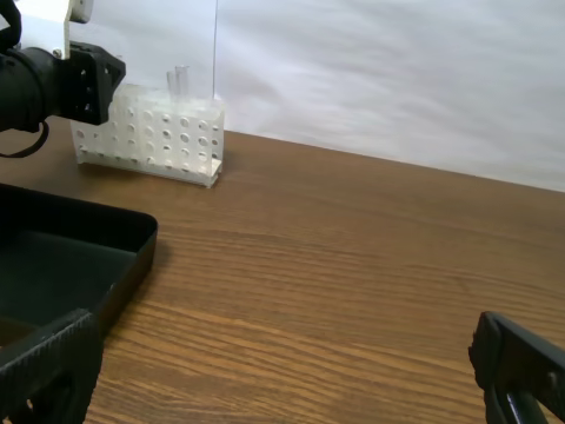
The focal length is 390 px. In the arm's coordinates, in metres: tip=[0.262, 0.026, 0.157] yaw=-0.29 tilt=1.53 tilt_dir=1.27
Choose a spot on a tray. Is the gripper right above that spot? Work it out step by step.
Tray: at (40, 254)
Spot straight below the gripper: below the picture
Error right in the picture ≈ -0.208 m
Error up in the picture ≈ 0.207 m
Picture right, in the arm's axes = (cos(yaw), sin(yaw)) = (cos(-0.29), sin(-0.29)) = (0.958, -0.286)
Picture up, in the arm's axes = (-sin(yaw), cos(yaw)) = (0.286, 0.958)
Move = error right × picture right + error up × picture up = -0.208 × (0.958, -0.286) + 0.207 × (0.286, 0.958) = (-0.140, 0.258) m
New position = tip + move = (0.262, 0.026) + (-0.140, 0.258) = (0.122, 0.284) m
Length of the move = √((-0.140)² + 0.258²) = 0.294 m
Lined up (within 0.02 m)? 0.294 ≥ 0.02, so no
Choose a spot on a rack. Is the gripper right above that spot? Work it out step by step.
Rack: at (152, 139)
Spot straight below the gripper: below the picture
Error right in the picture ≈ -0.157 m
Error up in the picture ≈ 0.376 m
Picture right, in the arm's axes = (cos(yaw), sin(yaw)) = (cos(-0.29), sin(-0.29)) = (0.958, -0.286)
Picture up, in the arm's axes = (-sin(yaw), cos(yaw)) = (0.286, 0.958)
Move = error right × picture right + error up × picture up = -0.157 × (0.958, -0.286) + 0.376 × (0.286, 0.958) = (-0.043, 0.405) m
New position = tip + move = (0.262, 0.026) + (-0.043, 0.405) = (0.219, 0.431) m
Length of the move = √((-0.043)² + 0.405²) = 0.407 m
Lined up (within 0.02 m)? 0.407 ≥ 0.02, so no
